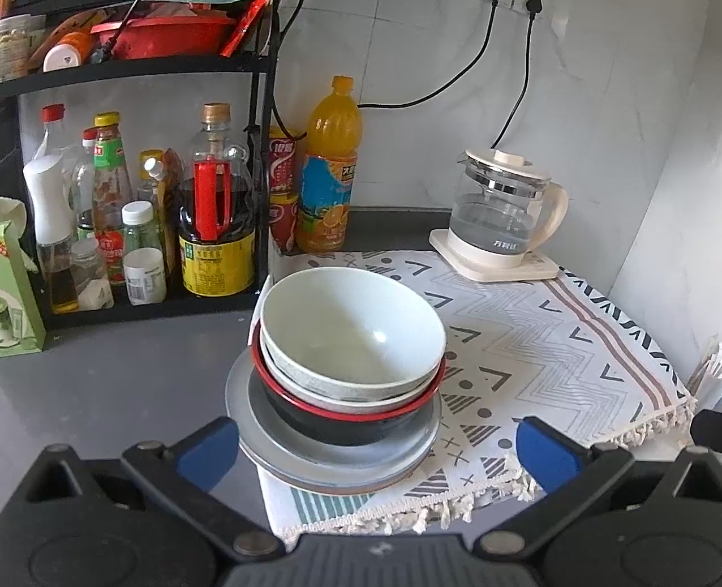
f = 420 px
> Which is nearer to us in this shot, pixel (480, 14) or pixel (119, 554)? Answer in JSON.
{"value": "pixel (119, 554)"}
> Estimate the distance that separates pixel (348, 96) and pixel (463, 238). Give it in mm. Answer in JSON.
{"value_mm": 299}
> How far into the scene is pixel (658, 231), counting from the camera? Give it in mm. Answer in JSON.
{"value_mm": 1043}
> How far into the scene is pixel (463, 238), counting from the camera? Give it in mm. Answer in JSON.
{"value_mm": 690}
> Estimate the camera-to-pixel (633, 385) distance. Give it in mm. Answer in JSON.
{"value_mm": 521}
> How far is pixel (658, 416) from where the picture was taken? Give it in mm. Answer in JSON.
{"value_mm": 486}
